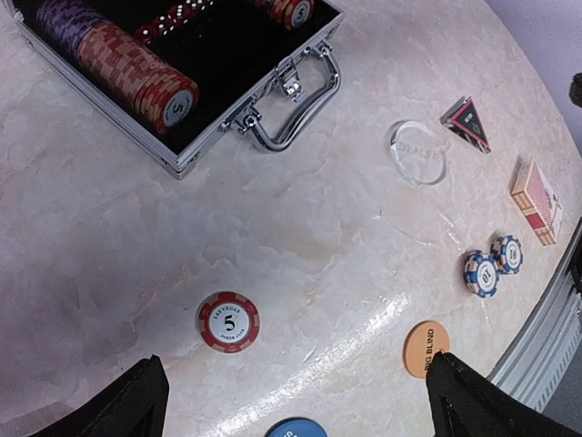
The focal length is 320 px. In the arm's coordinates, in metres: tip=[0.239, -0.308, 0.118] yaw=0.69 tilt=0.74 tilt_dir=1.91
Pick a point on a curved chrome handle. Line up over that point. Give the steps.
Curved chrome handle: pixel (312, 105)
Going straight down, the gripper lands at: (244, 336)
Error right in the image: about 0.048 m
Error up in the image: about 0.167 m
Image right, in the arm's axes = (cos(yaw), sin(yaw)) = (cos(0.69), sin(0.69)) = (0.771, 0.637)
Image up, in the arm's axes = (-sin(yaw), cos(yaw)) = (-0.637, 0.771)
Move = error right * image right + error up * image up = 0.048 * (0.771, 0.637) + 0.167 * (-0.637, 0.771) = (-0.069, 0.159) m
New position = tip + move = (0.239, -0.308) + (-0.069, 0.159) = (0.170, -0.149) m
Distance to move = sqrt((-0.069)^2 + 0.159^2) = 0.173 m
Already lined up (within 0.02 m)? 0.173 >= 0.02, so no
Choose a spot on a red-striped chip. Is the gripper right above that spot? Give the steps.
Red-striped chip: pixel (229, 323)
Going straight down, the gripper lands at: (244, 336)
Error right in the image: about -0.009 m
Error up in the image: about 0.009 m
Image right, in the arm's axes = (cos(yaw), sin(yaw)) = (cos(0.69), sin(0.69)) = (0.771, 0.637)
Image up, in the arm's axes = (-sin(yaw), cos(yaw)) = (-0.637, 0.771)
Move = error right * image right + error up * image up = -0.009 * (0.771, 0.637) + 0.009 * (-0.637, 0.771) = (-0.013, 0.001) m
New position = tip + move = (0.239, -0.308) + (-0.013, 0.001) = (0.226, -0.307) m
Distance to move = sqrt((-0.013)^2 + 0.001^2) = 0.013 m
Lined up (within 0.02 m)? 0.013 < 0.02, so yes
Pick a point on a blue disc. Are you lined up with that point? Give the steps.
Blue disc: pixel (292, 425)
Going straight down, the gripper lands at: (244, 336)
Error right in the image: about 0.031 m
Error up in the image: about -0.067 m
Image right, in the arm's axes = (cos(yaw), sin(yaw)) = (cos(0.69), sin(0.69)) = (0.771, 0.637)
Image up, in the arm's axes = (-sin(yaw), cos(yaw)) = (-0.637, 0.771)
Move = error right * image right + error up * image up = 0.031 * (0.771, 0.637) + (-0.067) * (-0.637, 0.771) = (0.067, -0.032) m
New position = tip + move = (0.239, -0.308) + (0.067, -0.032) = (0.306, -0.340) m
Distance to move = sqrt(0.067^2 + (-0.032)^2) = 0.074 m
Lined up (within 0.02 m)? 0.074 >= 0.02, so no
